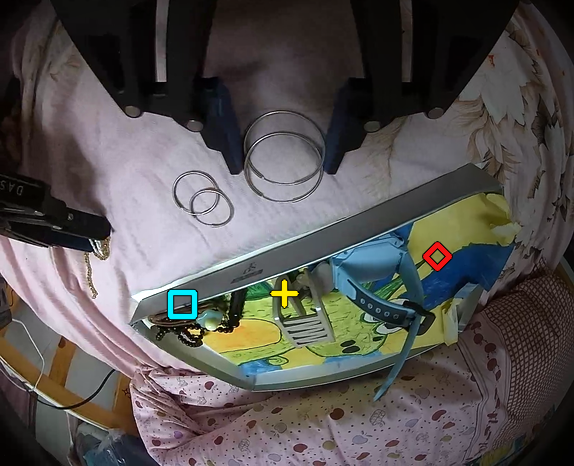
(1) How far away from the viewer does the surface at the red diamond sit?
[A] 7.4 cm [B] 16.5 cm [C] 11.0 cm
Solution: B
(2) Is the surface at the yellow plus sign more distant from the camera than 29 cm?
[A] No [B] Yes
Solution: A
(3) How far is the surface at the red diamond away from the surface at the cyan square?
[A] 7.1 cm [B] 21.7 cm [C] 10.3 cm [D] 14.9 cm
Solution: B
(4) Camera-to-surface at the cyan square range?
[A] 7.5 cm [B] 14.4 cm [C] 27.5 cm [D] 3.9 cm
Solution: B
